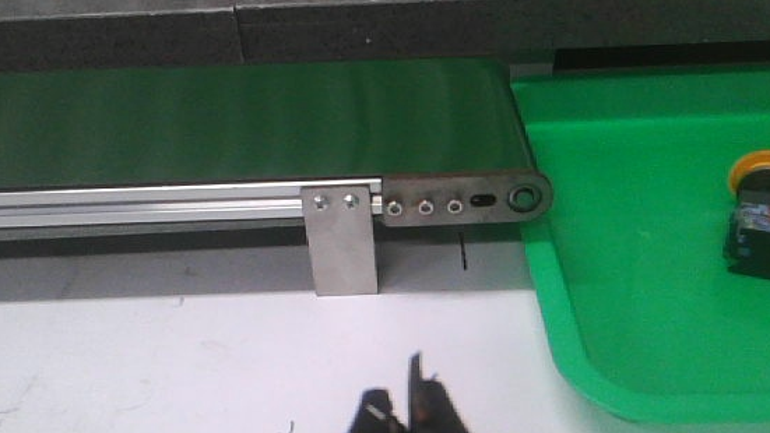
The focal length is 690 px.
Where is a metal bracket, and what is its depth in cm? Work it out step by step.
Pixel: (336, 210)
Endpoints: (309, 242), (372, 238)
Size in the image = √((372 − 309)² + (242 − 238)²) = 63 px
True size ≈ 3.1 cm
Distance = focal length × true size ÷ size in the image = 690 × 3.1 ÷ 63 = 34.0 cm
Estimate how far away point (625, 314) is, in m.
0.341
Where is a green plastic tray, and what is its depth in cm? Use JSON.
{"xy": [665, 337], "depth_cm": 32.8}
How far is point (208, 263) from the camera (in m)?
0.392
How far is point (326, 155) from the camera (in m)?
0.345
